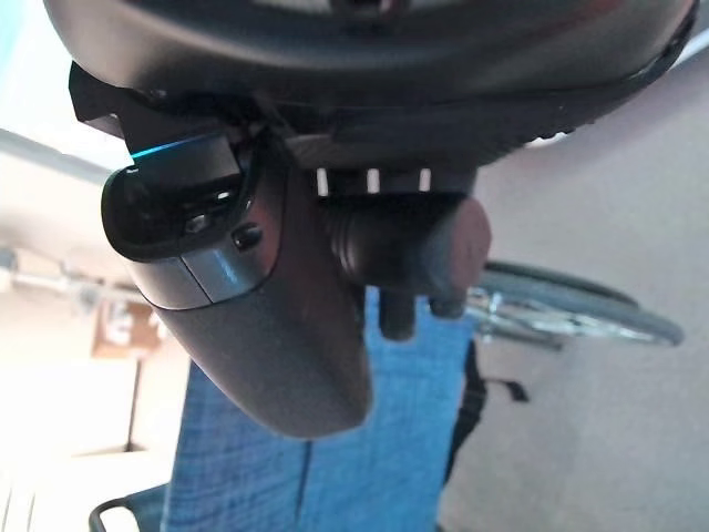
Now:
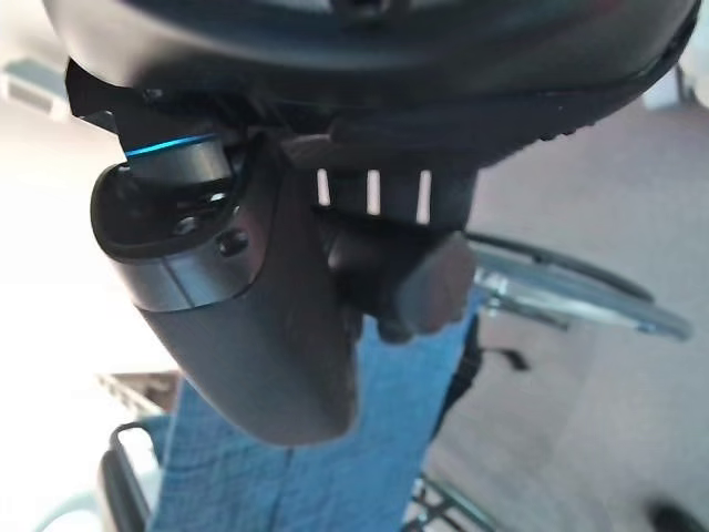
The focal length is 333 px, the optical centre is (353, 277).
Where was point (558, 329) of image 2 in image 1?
[552, 351]
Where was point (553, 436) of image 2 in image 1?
[565, 466]
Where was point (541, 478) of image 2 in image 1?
[560, 514]
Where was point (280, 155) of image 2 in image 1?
on the gripper
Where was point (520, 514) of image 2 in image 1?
out of view
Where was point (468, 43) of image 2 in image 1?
on the gripper
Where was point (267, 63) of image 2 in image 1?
on the gripper
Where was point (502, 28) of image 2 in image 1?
on the gripper
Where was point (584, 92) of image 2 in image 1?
on the gripper
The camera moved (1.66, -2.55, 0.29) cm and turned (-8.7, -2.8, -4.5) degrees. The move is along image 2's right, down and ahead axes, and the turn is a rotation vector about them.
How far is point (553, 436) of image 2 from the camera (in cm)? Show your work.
Match in image 1: (565, 466)
Lens distortion: small
Corrected for the turn = (565, 466) rotated by (8.7, 2.8, 4.5) degrees = (559, 424)
Disparity in y = 424 - 436 = -12 px
Pixels from centre = 424 - 277 = 147 px
Depth = (focal length * move down - pixels from centre * move ahead) / disparity = (333 * (-2.55) - 147 * 0.29) / (-12) = (-849.15 - 42.63) / (-12) = -891.78 / (-12) = 74.3 cm
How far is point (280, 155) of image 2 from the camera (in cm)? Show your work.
Match in image 1: it moves with the camera, so can't triangulate
Depth ≈ 6.0 cm
